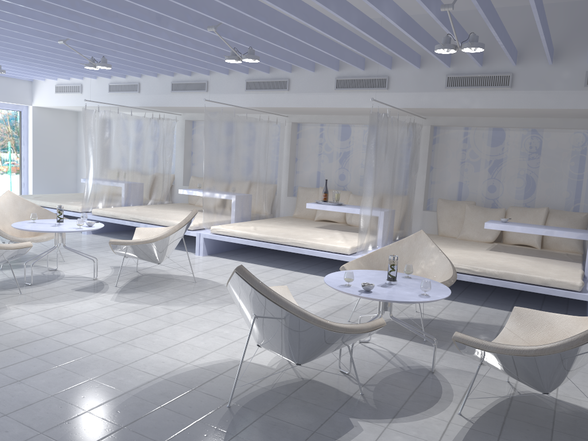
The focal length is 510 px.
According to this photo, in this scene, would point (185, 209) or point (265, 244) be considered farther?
point (185, 209)

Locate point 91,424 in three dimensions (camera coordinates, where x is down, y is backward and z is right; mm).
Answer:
(973, -2433, -967)

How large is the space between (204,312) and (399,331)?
5.26 feet

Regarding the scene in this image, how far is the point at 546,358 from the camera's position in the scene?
2383mm

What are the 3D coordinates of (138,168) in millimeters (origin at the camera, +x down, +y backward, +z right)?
(-860, -8427, -2570)

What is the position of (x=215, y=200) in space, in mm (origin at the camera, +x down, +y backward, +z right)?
(-269, -6713, -1033)

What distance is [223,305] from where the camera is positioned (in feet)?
14.7

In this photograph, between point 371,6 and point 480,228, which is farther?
point 480,228

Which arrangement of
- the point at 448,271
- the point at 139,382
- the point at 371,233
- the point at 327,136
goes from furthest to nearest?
1. the point at 327,136
2. the point at 371,233
3. the point at 448,271
4. the point at 139,382

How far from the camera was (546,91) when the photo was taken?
17.6ft

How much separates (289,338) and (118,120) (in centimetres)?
634

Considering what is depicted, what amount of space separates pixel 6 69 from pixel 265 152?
462 centimetres

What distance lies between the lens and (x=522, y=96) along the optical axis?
216 inches

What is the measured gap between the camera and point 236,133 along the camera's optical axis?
6.95m

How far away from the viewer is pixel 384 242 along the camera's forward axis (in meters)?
6.01

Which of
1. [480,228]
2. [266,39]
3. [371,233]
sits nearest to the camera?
[266,39]

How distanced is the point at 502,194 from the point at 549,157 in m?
0.73

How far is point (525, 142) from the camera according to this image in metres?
6.59

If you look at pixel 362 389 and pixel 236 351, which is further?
pixel 236 351

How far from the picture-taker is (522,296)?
545 cm

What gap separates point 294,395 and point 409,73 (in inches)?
175

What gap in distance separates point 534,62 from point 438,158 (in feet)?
6.54

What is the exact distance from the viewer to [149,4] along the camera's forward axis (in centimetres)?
413
